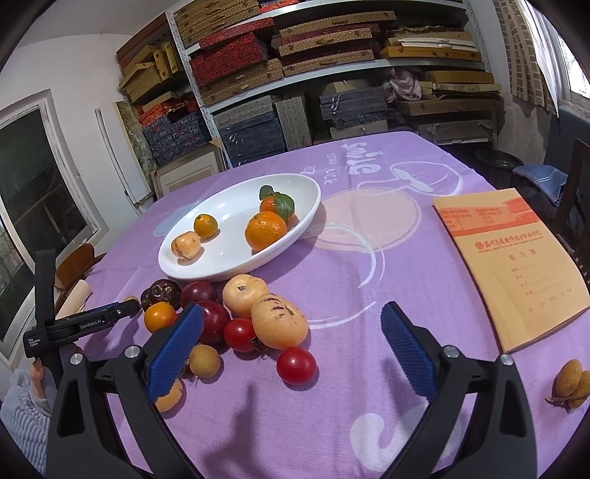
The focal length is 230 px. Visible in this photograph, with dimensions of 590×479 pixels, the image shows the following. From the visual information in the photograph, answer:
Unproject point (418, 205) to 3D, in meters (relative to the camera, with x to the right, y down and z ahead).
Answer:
(0.168, -0.050, 0.264)

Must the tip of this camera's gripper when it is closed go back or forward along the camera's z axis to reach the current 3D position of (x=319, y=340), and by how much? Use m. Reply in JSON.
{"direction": "forward", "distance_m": 0.037}

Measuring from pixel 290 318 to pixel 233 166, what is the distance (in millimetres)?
1469

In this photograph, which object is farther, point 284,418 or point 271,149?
point 271,149

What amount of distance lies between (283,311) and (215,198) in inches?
12.74

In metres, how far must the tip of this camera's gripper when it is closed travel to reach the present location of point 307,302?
0.07

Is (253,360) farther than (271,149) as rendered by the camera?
No

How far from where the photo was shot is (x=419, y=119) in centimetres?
101.2

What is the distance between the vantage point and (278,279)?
23.7 cm

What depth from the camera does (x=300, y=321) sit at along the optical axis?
159 millimetres

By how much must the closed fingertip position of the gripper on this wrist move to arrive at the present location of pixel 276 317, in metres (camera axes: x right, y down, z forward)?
(-0.012, 0.014, 0.018)

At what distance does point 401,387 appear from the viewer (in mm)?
115

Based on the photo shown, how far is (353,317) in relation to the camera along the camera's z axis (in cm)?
17.4

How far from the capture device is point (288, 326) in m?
0.15

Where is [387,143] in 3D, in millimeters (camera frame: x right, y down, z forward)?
(247, -258, 508)

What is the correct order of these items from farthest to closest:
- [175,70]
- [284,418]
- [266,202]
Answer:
1. [175,70]
2. [266,202]
3. [284,418]

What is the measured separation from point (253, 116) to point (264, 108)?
0.09 m

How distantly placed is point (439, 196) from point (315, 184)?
17.9cm

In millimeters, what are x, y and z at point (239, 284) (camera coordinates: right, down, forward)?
(-49, 38, 203)

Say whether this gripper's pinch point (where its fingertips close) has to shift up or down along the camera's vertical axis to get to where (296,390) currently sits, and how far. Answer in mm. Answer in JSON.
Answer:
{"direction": "down", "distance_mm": 69}

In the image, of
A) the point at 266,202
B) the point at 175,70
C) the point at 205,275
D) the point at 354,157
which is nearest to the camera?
the point at 205,275

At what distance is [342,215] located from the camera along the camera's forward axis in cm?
29.8

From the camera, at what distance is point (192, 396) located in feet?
0.48

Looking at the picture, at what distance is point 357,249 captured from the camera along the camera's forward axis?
0.772 ft

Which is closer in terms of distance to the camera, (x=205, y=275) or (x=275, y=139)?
(x=205, y=275)

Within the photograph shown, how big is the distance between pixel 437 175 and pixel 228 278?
352mm

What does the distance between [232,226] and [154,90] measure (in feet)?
5.54
